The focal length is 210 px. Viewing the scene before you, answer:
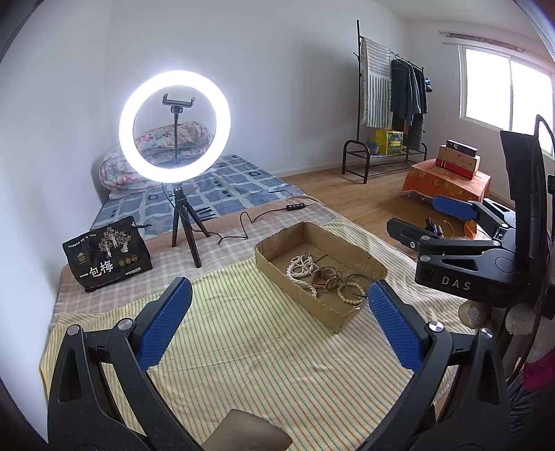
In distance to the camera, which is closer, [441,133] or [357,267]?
[357,267]

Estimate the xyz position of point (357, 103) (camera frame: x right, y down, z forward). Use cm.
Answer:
(92.1, -134.0, 211.3)

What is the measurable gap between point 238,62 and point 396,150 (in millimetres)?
1897

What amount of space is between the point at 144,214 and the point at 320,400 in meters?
0.903

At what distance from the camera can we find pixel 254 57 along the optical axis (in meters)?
1.425

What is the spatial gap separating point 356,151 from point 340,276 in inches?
80.06

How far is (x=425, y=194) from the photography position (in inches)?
56.61

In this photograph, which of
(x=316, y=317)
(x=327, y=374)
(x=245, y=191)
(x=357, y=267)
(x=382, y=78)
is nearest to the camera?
(x=327, y=374)

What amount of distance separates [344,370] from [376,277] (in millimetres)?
221

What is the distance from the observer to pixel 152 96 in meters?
0.335

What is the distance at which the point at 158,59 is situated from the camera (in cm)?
107.7

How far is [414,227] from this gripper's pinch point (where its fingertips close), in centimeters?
11.5

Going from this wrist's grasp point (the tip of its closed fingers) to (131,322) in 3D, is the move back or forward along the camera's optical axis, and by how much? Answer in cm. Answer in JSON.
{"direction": "back", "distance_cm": 7.0}

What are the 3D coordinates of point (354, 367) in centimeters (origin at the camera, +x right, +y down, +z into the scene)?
(12.5, 24.4, 27.3)

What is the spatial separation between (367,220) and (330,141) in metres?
1.196

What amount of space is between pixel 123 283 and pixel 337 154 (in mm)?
2338

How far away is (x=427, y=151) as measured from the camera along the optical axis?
2551 mm

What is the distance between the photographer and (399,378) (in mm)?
235

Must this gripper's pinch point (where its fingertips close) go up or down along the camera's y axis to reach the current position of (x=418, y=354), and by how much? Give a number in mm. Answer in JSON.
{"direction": "down", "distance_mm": 19}

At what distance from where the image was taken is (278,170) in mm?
2045

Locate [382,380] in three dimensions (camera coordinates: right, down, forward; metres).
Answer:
(0.168, 0.261, 0.242)

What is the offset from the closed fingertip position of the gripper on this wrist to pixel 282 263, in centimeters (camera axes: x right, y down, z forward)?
(1.1, 7.1, 37.4)

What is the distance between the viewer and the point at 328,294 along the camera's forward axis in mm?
414

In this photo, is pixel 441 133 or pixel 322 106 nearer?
pixel 322 106

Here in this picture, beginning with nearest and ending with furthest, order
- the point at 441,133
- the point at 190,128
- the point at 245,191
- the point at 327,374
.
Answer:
1. the point at 327,374
2. the point at 245,191
3. the point at 190,128
4. the point at 441,133

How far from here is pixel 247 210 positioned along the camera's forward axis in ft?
2.509

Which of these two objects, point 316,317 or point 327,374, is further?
point 316,317
